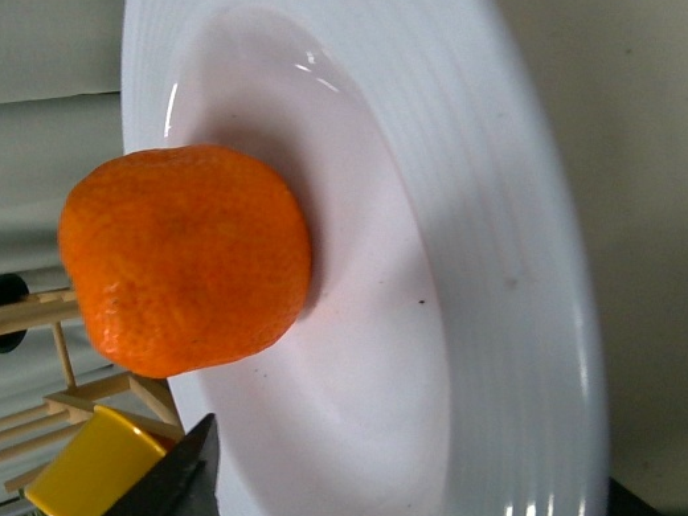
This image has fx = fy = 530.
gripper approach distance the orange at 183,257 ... 3.9cm
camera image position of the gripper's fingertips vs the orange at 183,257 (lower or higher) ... lower
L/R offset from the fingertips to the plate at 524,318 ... 1.9cm to the right
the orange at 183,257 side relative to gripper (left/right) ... left
